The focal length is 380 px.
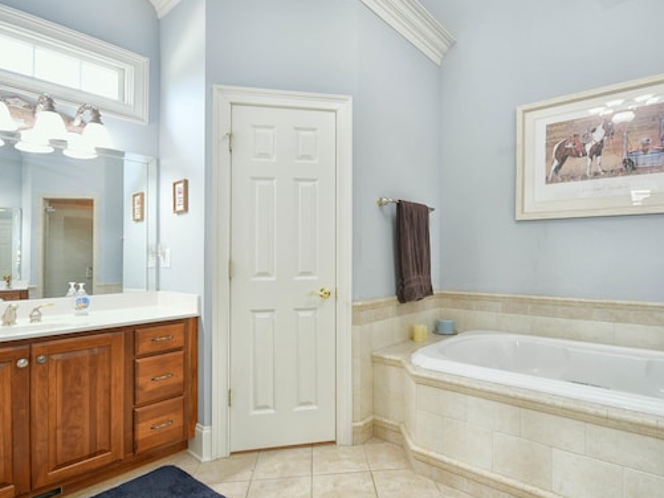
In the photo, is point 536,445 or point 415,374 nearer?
point 536,445

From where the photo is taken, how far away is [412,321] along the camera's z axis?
284 centimetres

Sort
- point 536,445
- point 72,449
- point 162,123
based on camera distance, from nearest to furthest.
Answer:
point 536,445, point 72,449, point 162,123

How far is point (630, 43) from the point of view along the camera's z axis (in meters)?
2.27

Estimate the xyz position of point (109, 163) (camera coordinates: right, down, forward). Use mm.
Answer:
(-1424, -552, 2583)

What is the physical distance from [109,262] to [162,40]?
1.58 metres

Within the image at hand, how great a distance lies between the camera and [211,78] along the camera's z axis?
2.31m

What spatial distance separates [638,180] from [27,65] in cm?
371

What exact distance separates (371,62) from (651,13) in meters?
1.75

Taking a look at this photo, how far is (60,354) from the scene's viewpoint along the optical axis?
1.91 m

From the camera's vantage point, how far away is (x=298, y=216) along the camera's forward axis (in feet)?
7.82

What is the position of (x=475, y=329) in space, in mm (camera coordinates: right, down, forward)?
(1134, 631, 2918)

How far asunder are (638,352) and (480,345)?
906 mm

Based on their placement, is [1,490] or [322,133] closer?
[1,490]

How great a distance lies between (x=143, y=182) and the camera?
271 centimetres

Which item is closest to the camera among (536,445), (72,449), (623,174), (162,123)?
(536,445)

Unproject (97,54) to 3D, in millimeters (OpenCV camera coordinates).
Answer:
(-1475, -1232, 2541)

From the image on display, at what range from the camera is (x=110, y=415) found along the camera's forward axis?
206 cm

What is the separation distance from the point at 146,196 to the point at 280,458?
1898 mm

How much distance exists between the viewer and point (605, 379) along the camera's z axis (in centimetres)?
222

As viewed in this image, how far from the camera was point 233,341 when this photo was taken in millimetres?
2311

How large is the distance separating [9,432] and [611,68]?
3814 millimetres
